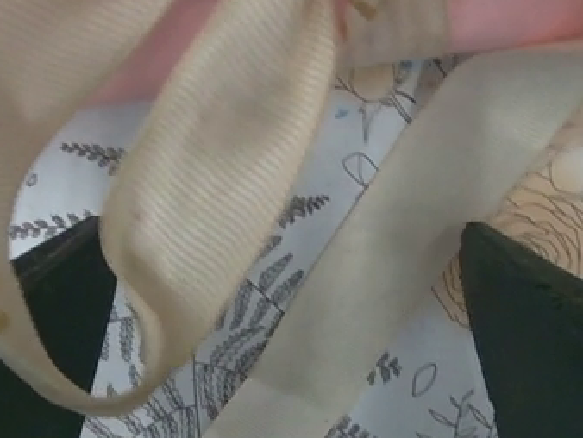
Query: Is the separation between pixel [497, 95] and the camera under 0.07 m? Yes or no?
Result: no
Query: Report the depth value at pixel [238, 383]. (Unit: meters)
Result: 0.168 m
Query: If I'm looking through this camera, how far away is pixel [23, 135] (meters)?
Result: 0.069 m
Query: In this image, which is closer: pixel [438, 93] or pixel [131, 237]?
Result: pixel [131, 237]
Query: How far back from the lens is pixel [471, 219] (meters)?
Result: 0.151 m
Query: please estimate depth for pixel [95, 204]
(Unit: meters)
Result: 0.157 m
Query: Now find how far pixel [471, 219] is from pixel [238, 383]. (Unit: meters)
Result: 0.068 m
